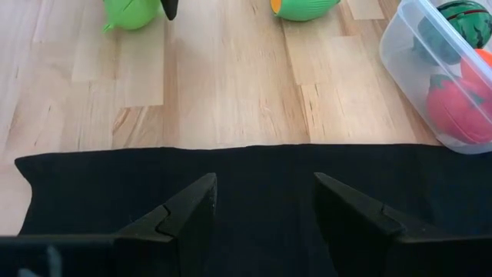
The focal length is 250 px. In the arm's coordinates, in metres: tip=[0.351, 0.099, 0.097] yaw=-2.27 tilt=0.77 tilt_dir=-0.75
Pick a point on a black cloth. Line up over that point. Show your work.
Black cloth: pixel (98, 188)
Where the gripper would land: (251, 212)
Offset right in the image ≈ -0.121 m
Offset up in the image ≈ 0.015 m
Image right, in the arm's axes = (cos(yaw), sin(yaw)) = (cos(-2.27), sin(-2.27)) = (-0.644, -0.765)
Image up, in the arm's axes = (-sin(yaw), cos(yaw)) = (0.765, -0.644)
Move = offset right · image right + offset up · image up = -0.121 · (-0.644, -0.765) + 0.015 · (0.765, -0.644) = (0.089, 0.083) m
New position = tip + move = (0.351, 0.099) + (0.089, 0.083) = (0.440, 0.182) m
Length of the move = √(0.089² + 0.083²) = 0.122 m
Already lined up (within 0.02 m)? 0.122 ≥ 0.02, so no
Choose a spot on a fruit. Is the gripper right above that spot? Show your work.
Fruit: pixel (458, 108)
Where the gripper would land: (251, 212)
Offset right in the image ≈ 0.180 m
Offset up in the image ≈ 0.086 m
Image right, in the arm's axes = (cos(yaw), sin(yaw)) = (cos(-2.27), sin(-2.27)) = (-0.644, -0.765)
Image up, in the arm's axes = (-sin(yaw), cos(yaw)) = (0.765, -0.644)
Move = offset right · image right + offset up · image up = 0.180 · (-0.644, -0.765) + 0.086 · (0.765, -0.644) = (-0.050, -0.193) m
New position = tip + move = (0.351, 0.099) + (-0.050, -0.193) = (0.301, -0.094) m
Length of the move = √((-0.050)² + (-0.193)²) = 0.199 m
Lined up (within 0.02 m)? 0.199 ≥ 0.02, so no
